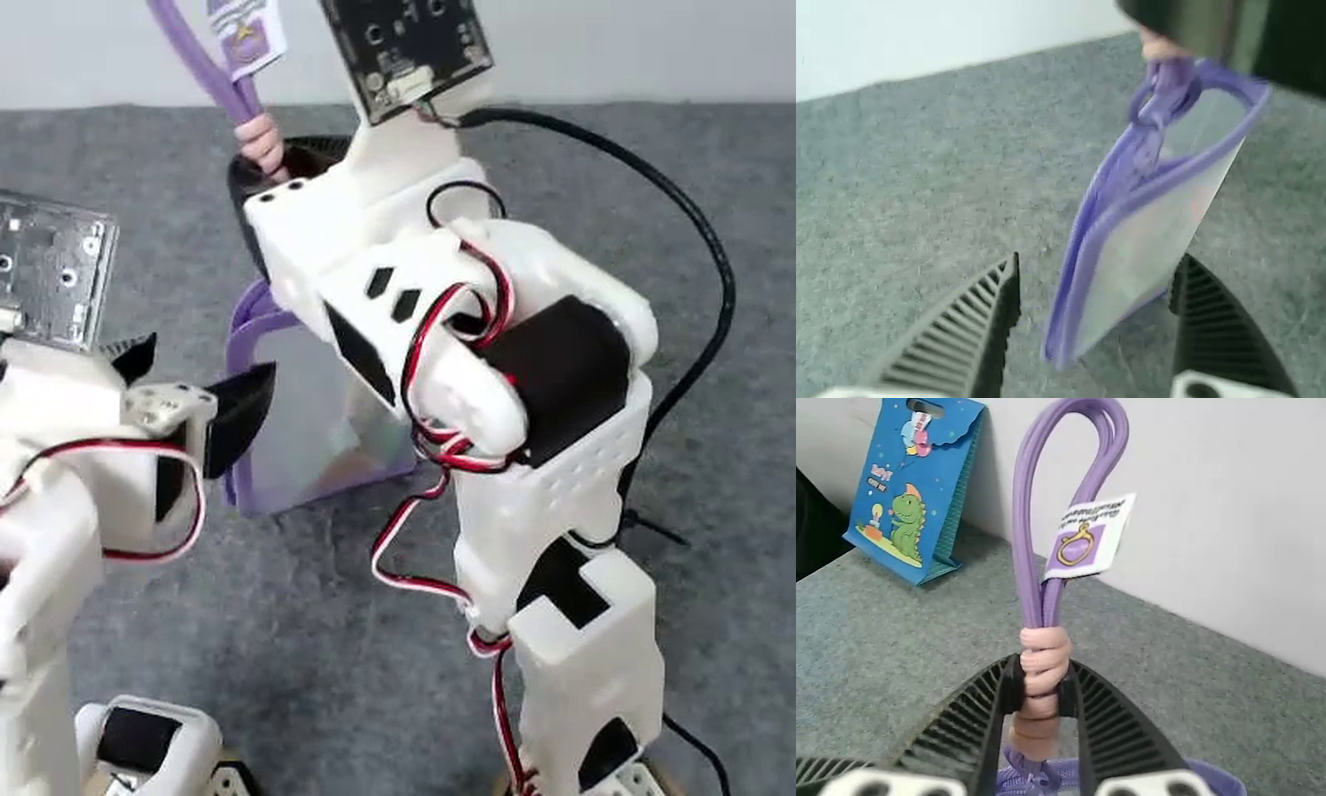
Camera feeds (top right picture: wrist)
### Can you tell me whether pixel (x=1029, y=360) or pixel (x=938, y=148) is closer to the camera? Tell me briefly.
Going with pixel (x=1029, y=360).

### Can you tell me whether the grey table at (x=903, y=182) or pixel (x=1205, y=340) is closer to the camera? Tell me briefly.
Going with pixel (x=1205, y=340).

### How far is pixel (x=920, y=116) from me, looking through this camera? Tell me briefly.
About 46.1 centimeters.

### Pixel (x=929, y=125) is how far from the camera? Tell me briefly.
Somewhere near 45.3 centimeters.

### Work out how far pixel (x=936, y=153) is from the camera's viewpoint. Tell me briefly.
It's roughly 43.4 centimeters from the lens.

